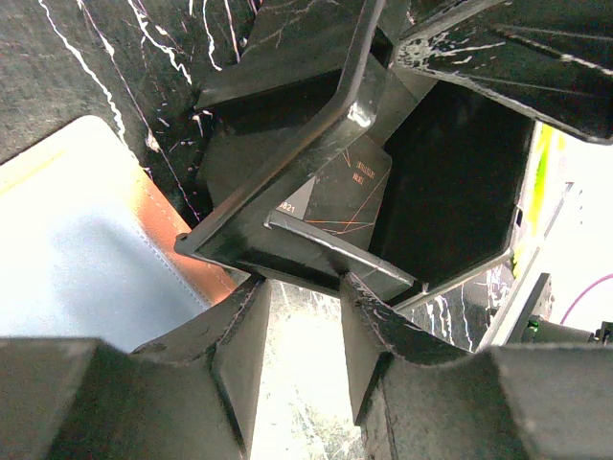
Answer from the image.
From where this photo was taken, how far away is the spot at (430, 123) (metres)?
About 0.196 metres.

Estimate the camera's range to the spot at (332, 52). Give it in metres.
About 0.093 metres.

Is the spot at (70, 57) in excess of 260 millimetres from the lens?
Nope.

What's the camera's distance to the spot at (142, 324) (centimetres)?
About 13.1 centimetres.

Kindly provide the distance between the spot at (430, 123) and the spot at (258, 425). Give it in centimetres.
About 17.4 centimetres.

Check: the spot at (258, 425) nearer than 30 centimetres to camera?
Yep.

